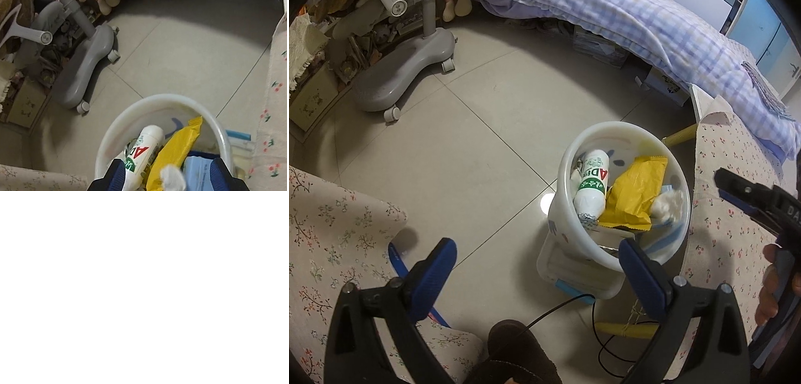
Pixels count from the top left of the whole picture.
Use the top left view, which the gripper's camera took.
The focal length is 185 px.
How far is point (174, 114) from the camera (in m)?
0.274
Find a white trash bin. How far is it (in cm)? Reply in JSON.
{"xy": [107, 144], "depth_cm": 25.6}
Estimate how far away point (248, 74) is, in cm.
52.6
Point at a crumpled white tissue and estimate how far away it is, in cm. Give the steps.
Pixel: (174, 182)
Edge pixels: (161, 187), (186, 182)
Apparent size = √((186 − 161)² + (187 − 182)²) = 25 px
Real size ≈ 2.5 cm
Distance = focal length × real size / apparent size = 185 × 2.5 / 25 = 18.5 cm
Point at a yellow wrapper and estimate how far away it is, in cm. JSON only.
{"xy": [176, 151], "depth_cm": 20.8}
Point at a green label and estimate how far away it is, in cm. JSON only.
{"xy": [130, 165], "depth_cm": 24.3}
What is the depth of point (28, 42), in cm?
61.3
